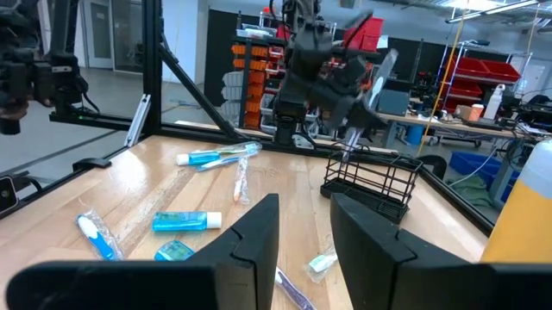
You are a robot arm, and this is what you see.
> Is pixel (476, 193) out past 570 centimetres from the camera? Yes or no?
no
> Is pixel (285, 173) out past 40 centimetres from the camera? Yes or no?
yes
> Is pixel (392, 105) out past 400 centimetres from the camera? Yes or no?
no
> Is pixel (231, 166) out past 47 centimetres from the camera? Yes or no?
yes
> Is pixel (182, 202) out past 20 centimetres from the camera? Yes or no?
yes
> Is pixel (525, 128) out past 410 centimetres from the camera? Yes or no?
no
